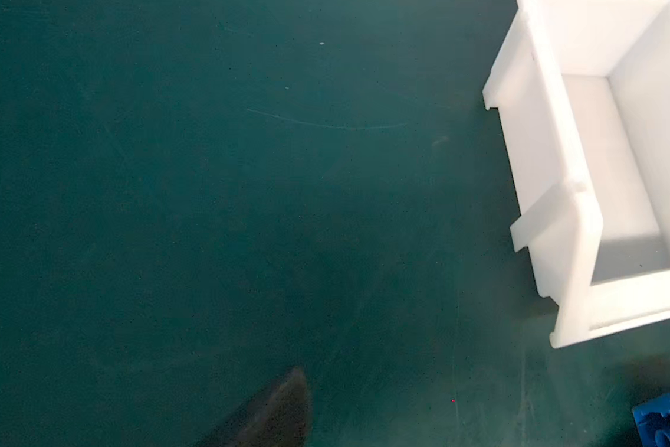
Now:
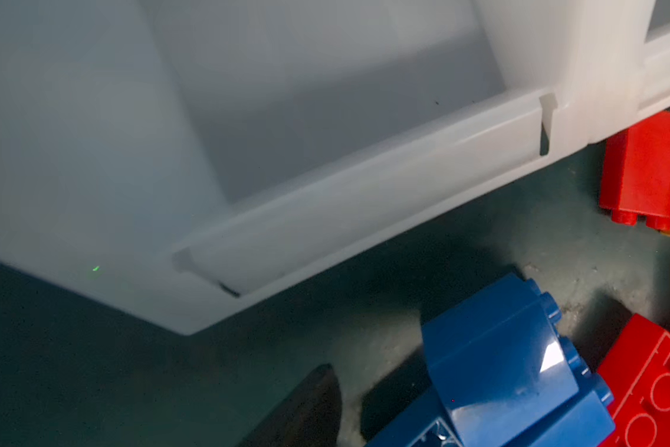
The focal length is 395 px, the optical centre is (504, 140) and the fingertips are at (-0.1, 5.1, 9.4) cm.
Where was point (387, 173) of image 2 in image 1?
[658, 283]
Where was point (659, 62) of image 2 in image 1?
out of view
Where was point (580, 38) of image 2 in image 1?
out of view
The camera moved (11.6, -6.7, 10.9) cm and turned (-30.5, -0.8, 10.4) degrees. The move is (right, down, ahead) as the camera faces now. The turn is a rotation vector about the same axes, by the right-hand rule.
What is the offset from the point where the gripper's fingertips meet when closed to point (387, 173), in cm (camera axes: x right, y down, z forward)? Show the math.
Same point in image 1: (658, 283)
Lens distortion: small
Corrected for the turn = (658, 283) rotated by (30.5, 0.8, -10.4) degrees = (664, 37)
Disparity in x = 664 - 387 = 277 px
Pixels from centre = 664 - 504 = 160 px
Depth = (focal length · move right - pixels from centre · move ahead) / disparity = (395 · 11.6 - 160 · 10.9) / 277 = (4582 - 1744) / 277 = 2838 / 277 = 10.2 cm
Right of the camera = (x - centre x) · depth / focal length = (387 - 504) · 10.2 / 395 = -3.0 cm
Down from the camera = (y - centre y) · depth / focal length = (173 - 140) · 10.2 / 395 = 0.9 cm
Offset = (right, down, depth) - fingertips = (-3.0, 0.9, 10.2) - (-0.1, 5.1, 9.4) = (-2.9, -4.2, 0.8) cm
Is that point where the fingertips would close? no
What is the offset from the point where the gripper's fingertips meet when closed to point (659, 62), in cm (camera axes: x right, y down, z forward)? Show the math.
Same point in image 1: out of view, so can't triangulate
Estimated depth ≈ 11.7 cm
Right of the camera = (x - centre x) · depth / focal length = (659 - 504) · 11.7 / 395 = 4.6 cm
Down from the camera = (y - centre y) · depth / focal length = (62 - 140) · 11.7 / 395 = -2.3 cm
Offset = (right, down, depth) - fingertips = (4.6, -2.3, 11.7) - (-0.1, 5.1, 9.4) = (4.7, -7.4, 2.3) cm
Is that point where the fingertips would close? no
